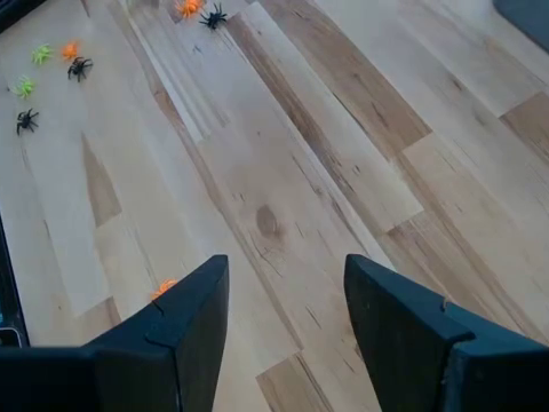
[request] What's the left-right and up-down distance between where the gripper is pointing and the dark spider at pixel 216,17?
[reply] 55 millimeters left, 106 millimeters up
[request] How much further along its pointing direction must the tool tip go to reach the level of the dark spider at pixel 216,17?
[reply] 353 millimeters
